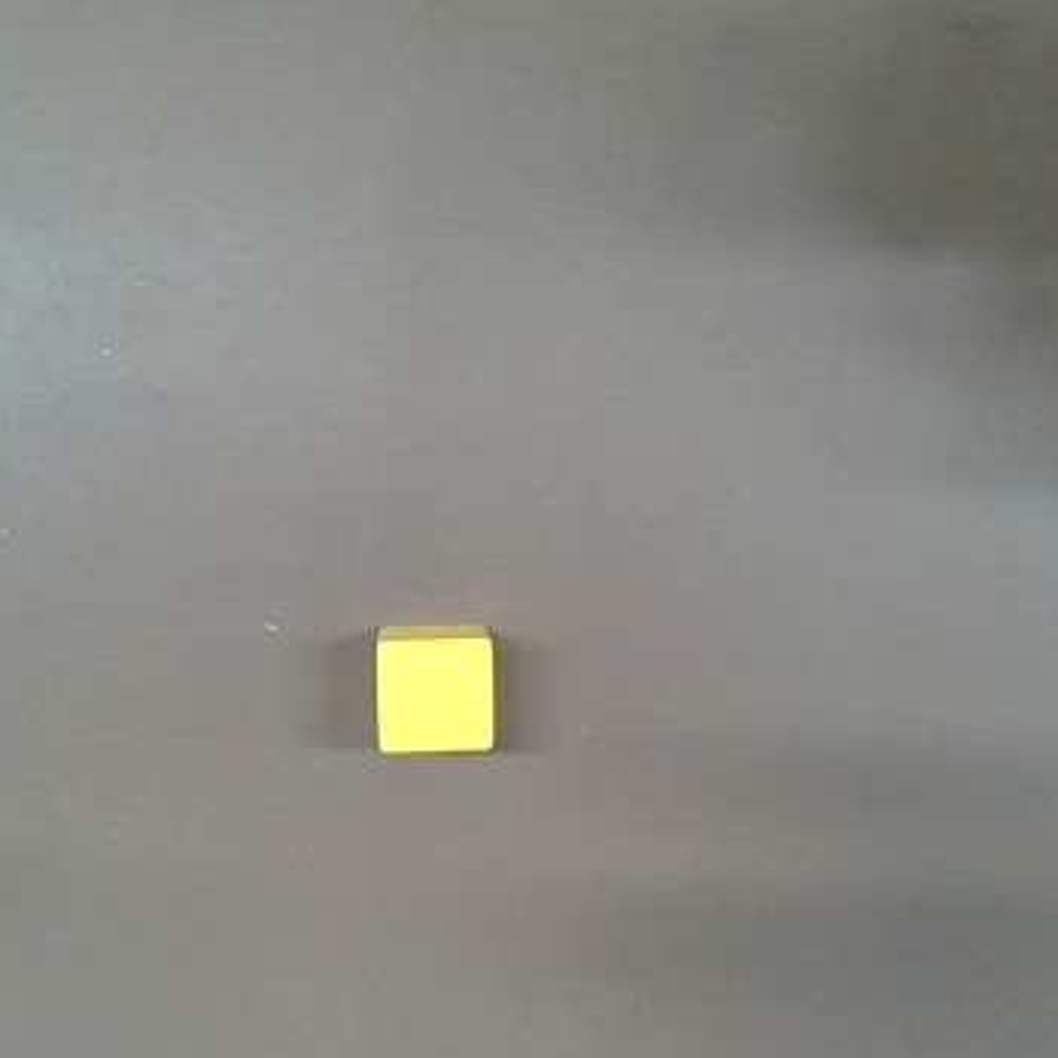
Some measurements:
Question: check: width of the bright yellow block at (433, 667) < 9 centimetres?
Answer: yes

